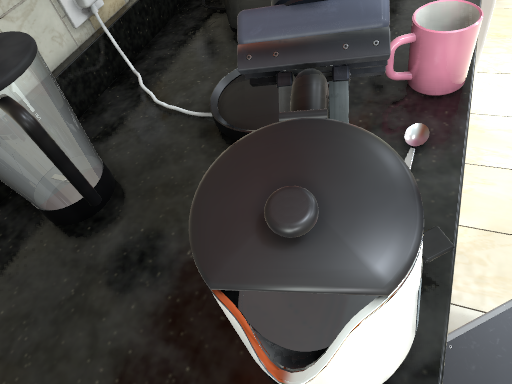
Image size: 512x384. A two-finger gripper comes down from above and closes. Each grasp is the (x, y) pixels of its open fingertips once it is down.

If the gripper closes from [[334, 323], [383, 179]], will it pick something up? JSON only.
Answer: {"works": false, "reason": "misses"}

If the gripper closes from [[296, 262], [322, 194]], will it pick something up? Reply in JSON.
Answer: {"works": true}

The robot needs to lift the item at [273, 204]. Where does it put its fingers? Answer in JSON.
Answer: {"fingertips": [[247, 235], [342, 209]]}

